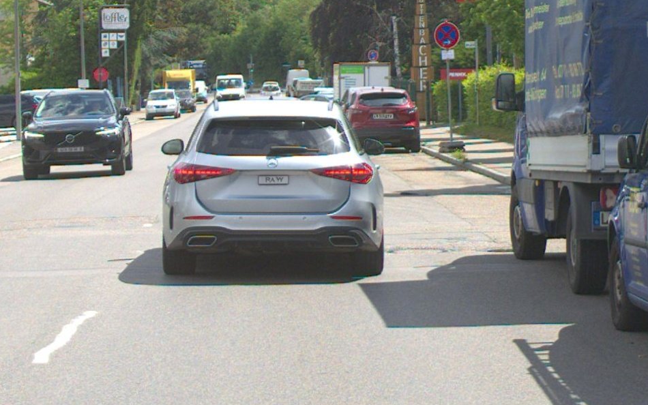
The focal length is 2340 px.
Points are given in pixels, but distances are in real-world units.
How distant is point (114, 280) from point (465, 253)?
4.56 m

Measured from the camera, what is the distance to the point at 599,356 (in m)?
13.4

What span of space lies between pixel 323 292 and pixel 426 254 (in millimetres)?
4212

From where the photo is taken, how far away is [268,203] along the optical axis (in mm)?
17904

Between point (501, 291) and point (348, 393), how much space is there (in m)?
5.80

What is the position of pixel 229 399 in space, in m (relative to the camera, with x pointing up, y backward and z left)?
(-0.98, -11.78, 0.48)

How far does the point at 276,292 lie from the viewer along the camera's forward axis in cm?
1771

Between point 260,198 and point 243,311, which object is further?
point 260,198

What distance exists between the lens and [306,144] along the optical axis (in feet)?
60.5

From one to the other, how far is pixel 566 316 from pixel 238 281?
12.7ft

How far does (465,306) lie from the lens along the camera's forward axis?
16636 millimetres

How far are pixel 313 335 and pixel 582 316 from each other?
2.12m

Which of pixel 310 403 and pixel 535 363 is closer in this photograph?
pixel 310 403

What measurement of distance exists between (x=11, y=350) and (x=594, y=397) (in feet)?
12.7

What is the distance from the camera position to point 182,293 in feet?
58.3

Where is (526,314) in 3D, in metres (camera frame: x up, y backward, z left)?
(-0.75, -15.85, -1.37)

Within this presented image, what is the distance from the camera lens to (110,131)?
144 ft

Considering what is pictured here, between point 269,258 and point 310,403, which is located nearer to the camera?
point 310,403

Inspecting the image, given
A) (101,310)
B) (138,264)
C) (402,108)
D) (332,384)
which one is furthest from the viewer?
(402,108)

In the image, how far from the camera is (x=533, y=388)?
1217 cm

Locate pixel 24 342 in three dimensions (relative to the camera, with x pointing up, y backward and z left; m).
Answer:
(-0.86, -14.41, 1.84)

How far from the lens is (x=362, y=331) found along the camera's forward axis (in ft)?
48.8

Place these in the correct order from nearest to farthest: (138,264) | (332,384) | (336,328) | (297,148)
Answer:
(332,384) < (336,328) < (297,148) < (138,264)
